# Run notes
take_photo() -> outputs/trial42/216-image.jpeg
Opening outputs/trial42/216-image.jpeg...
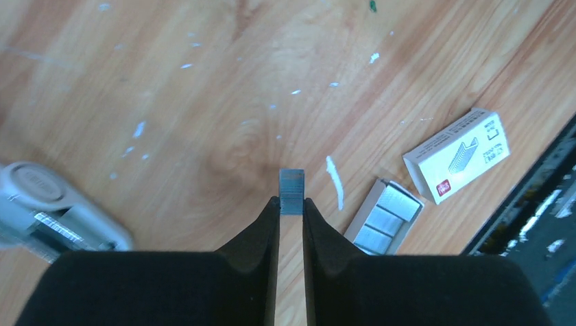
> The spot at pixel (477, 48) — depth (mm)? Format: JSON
{"result_mm": 169}
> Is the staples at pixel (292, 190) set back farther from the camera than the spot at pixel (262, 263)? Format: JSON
{"result": true}
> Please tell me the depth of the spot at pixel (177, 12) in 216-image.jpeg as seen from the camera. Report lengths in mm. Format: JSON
{"result_mm": 135}
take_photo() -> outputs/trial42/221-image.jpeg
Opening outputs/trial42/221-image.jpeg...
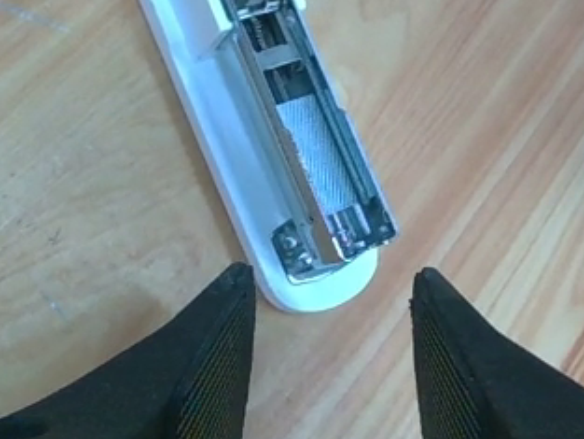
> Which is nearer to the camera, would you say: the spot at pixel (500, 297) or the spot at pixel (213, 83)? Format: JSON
{"result": "spot at pixel (213, 83)"}
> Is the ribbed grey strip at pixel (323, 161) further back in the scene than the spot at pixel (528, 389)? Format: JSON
{"result": true}
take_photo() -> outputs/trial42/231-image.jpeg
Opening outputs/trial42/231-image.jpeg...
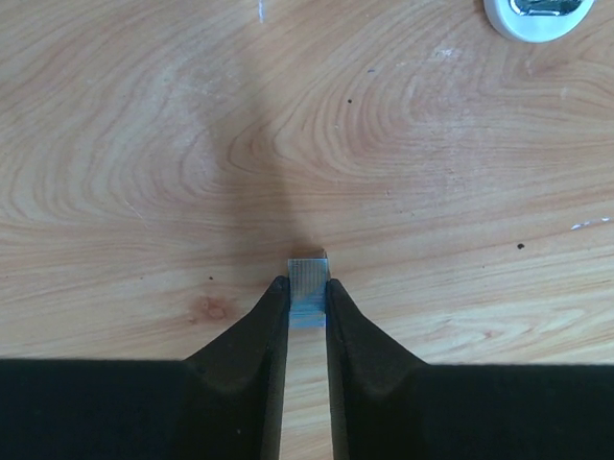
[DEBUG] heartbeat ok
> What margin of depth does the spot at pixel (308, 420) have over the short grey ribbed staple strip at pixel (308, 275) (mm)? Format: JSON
{"result_mm": 31}
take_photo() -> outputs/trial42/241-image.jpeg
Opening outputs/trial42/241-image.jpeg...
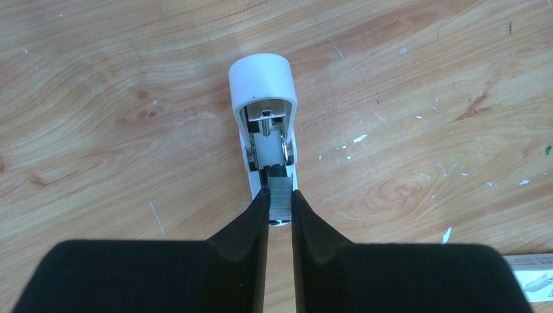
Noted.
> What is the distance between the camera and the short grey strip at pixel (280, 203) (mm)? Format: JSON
{"result_mm": 145}
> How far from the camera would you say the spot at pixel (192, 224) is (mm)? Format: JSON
{"result_mm": 175}
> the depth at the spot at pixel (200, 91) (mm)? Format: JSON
{"result_mm": 152}
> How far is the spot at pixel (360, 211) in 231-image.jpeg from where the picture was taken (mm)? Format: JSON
{"result_mm": 144}
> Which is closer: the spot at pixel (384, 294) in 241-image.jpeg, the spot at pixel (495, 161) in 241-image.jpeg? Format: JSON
{"result": "spot at pixel (384, 294) in 241-image.jpeg"}
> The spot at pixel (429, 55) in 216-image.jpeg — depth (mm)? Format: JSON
{"result_mm": 164}
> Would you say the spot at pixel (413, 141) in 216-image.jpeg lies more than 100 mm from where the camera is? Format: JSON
{"result": true}
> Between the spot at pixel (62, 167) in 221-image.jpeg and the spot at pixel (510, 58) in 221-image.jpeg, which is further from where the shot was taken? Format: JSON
{"result": "spot at pixel (510, 58) in 221-image.jpeg"}
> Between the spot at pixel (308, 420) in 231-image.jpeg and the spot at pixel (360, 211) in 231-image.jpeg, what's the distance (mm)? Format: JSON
{"result_mm": 91}
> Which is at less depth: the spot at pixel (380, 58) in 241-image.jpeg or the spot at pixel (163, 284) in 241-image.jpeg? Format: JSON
{"result": "spot at pixel (163, 284) in 241-image.jpeg"}
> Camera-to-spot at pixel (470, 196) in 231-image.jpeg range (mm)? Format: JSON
{"result_mm": 143}
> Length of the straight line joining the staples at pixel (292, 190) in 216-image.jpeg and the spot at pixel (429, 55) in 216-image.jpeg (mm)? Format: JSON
{"result_mm": 108}
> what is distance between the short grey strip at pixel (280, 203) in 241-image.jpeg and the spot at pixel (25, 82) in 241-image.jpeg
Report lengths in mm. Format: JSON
{"result_mm": 144}
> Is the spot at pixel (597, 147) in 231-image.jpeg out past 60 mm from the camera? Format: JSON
{"result": true}
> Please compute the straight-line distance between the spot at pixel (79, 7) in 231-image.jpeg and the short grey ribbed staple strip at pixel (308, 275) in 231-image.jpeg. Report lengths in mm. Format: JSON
{"result_mm": 100}
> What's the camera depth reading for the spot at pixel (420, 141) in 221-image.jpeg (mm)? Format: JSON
{"result_mm": 212}
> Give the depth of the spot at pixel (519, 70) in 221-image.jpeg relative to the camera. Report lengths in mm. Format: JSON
{"result_mm": 230}
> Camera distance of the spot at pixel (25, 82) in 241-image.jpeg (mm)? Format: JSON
{"result_mm": 142}
